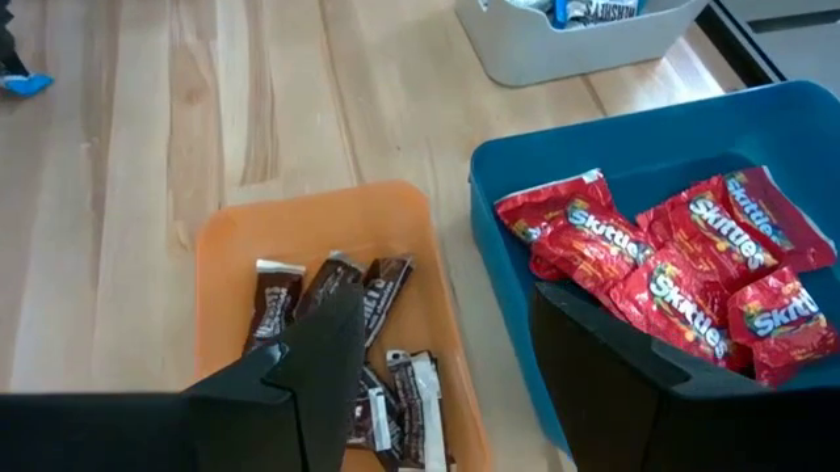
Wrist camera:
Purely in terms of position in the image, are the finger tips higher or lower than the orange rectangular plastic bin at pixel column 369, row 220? The finger tips are lower in the image.
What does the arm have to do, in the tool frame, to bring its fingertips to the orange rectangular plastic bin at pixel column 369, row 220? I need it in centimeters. Go 4.2 centimetres left, 3.2 centimetres down and 16.1 centimetres forward.
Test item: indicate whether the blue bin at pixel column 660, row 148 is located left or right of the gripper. My answer: right.
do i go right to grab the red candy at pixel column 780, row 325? yes
